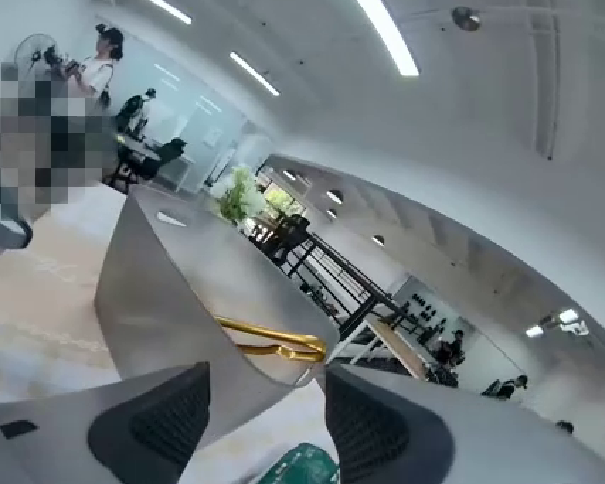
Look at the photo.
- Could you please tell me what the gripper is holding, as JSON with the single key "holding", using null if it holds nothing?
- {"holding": null}
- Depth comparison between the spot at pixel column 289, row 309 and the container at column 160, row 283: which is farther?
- The spot at pixel column 289, row 309.
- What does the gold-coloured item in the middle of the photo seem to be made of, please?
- It seems to be made of shiny metal.
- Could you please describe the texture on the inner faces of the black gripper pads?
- Ridged, grid-like texture
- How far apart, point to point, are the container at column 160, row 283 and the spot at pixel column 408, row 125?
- Approx. 166.5 inches.
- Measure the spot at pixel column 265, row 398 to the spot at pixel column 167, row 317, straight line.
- Approx. 4.5 inches.
